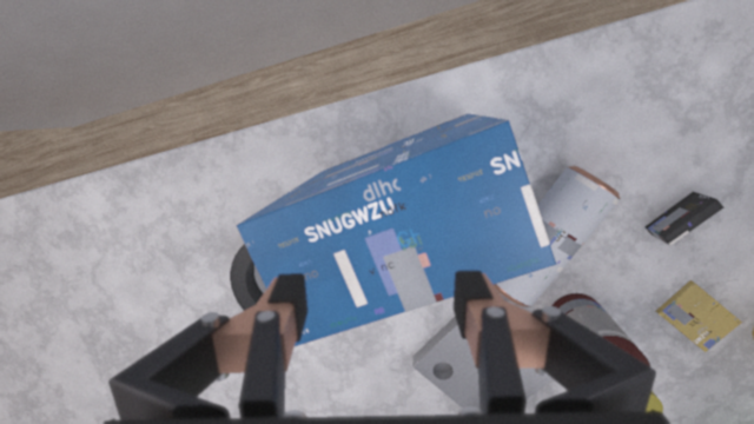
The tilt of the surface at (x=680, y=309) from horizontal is 0°.
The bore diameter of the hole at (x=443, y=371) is 22 millimeters.
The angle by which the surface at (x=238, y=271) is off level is 0°.
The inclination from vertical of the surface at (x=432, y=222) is 90°.
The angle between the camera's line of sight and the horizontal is 75°.
